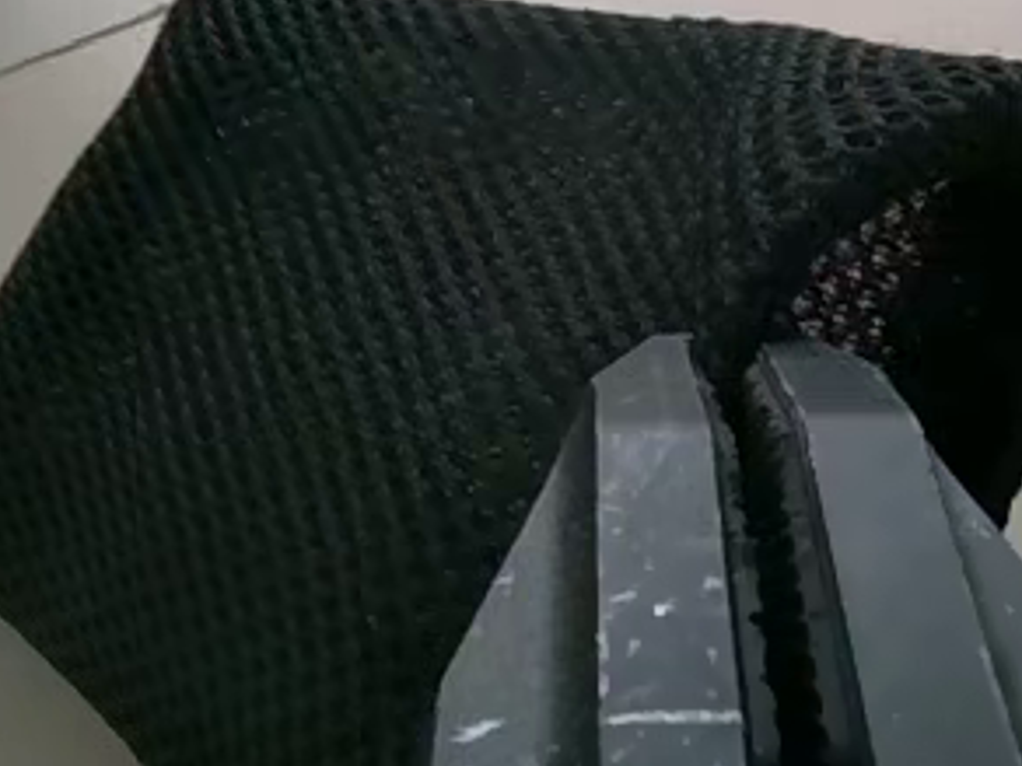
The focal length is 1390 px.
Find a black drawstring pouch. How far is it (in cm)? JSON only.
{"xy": [239, 442], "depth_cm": 13.4}
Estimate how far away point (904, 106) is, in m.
0.114
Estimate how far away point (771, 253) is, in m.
0.105
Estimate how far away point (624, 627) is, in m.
0.065
